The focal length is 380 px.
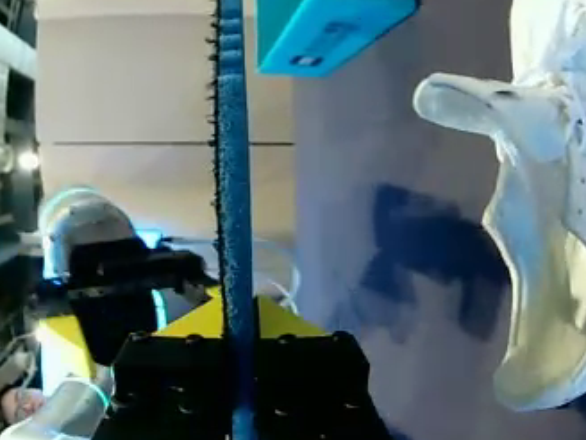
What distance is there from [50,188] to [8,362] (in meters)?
6.033

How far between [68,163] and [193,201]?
0.726m

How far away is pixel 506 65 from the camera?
0.290m

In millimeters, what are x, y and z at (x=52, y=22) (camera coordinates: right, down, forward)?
(-1215, -978, 1433)

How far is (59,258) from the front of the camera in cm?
29.5

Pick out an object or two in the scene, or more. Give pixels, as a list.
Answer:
- insole [231, 169]
- shoe [576, 204]

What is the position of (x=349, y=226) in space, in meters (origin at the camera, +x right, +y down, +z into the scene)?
(0.100, 0.012, 0.668)

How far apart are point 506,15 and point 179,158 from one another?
70.81 inches

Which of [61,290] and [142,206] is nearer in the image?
[61,290]

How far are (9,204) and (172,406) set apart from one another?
24.336ft

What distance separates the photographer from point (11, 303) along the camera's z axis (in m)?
5.725

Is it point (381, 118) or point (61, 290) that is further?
point (381, 118)

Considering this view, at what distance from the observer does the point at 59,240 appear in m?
0.299

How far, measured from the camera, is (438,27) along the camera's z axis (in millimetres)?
376

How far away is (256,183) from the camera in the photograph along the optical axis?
2016 mm

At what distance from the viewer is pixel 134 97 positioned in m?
1.707

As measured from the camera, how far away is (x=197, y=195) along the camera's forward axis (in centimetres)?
196.7

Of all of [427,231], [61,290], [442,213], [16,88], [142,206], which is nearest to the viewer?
[61,290]
